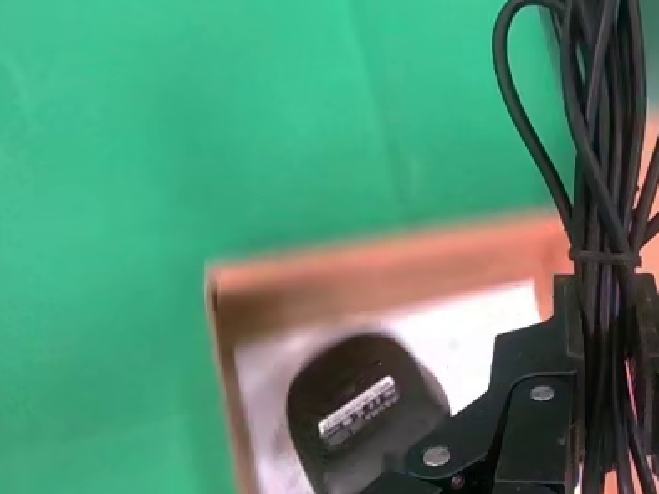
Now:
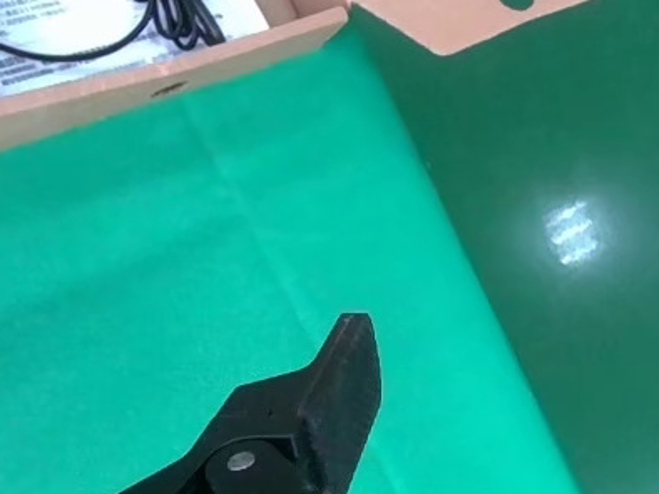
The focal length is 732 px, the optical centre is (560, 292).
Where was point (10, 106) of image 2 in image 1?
out of view
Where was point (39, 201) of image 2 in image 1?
out of view
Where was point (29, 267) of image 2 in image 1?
out of view
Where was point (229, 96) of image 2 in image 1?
out of view
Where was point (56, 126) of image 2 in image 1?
out of view
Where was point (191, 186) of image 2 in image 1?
out of view
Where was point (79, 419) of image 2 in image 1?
out of view
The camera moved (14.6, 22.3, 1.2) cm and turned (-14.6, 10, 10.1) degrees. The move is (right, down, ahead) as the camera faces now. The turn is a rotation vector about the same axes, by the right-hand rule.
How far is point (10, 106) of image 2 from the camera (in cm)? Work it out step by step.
Match in image 1: out of view, so can't triangulate
Depth by eye ≈ 29.4 cm
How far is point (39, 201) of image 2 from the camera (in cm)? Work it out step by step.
Match in image 1: out of view, so can't triangulate
Depth by eye ≈ 33.1 cm
